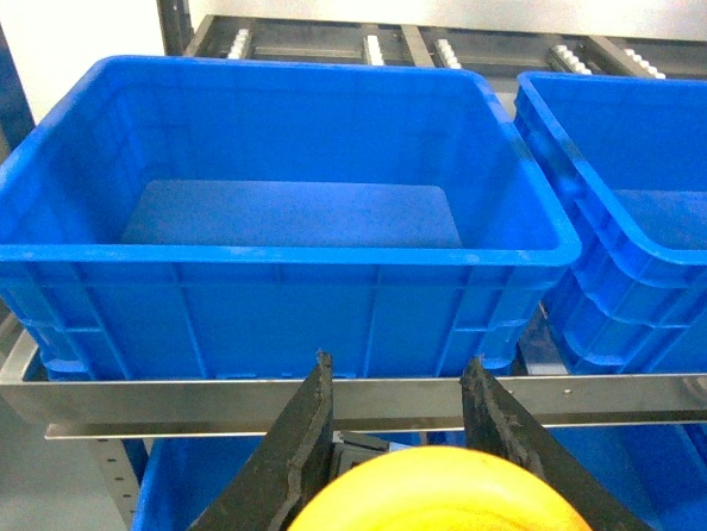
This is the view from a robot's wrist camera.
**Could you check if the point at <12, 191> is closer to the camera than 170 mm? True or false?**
false

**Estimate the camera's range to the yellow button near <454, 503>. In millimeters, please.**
around 66 mm

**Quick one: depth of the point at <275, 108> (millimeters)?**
around 556 mm

